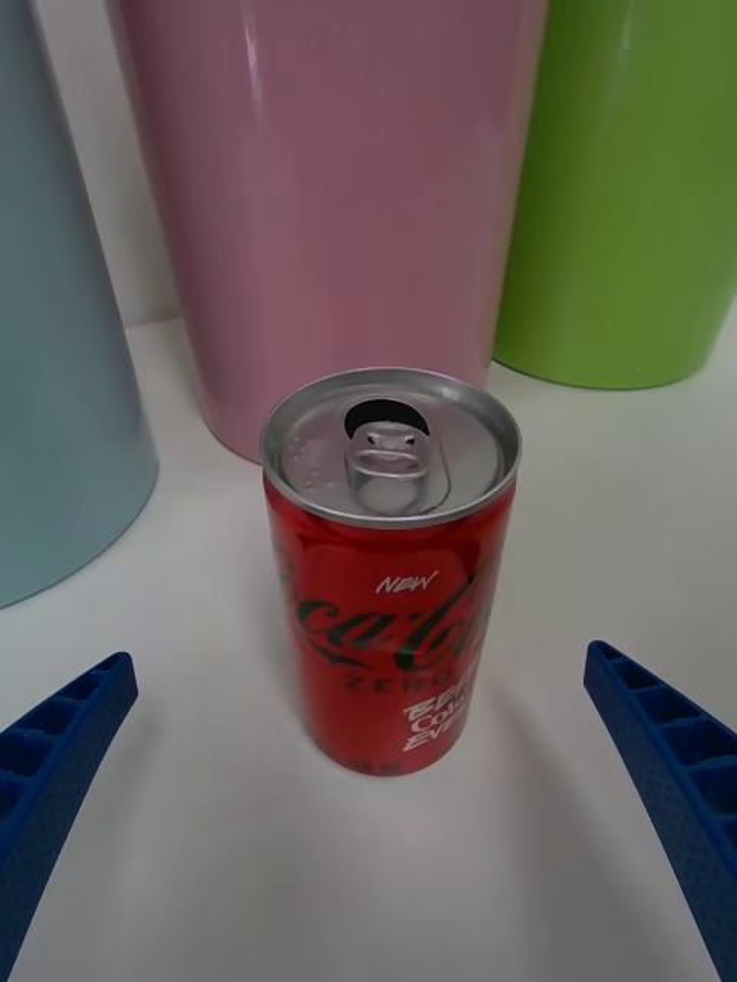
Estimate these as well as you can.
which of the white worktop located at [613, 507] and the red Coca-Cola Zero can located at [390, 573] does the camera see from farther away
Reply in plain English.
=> Of the white worktop located at [613, 507] and the red Coca-Cola Zero can located at [390, 573], the more distant from the viewpoint is the white worktop.
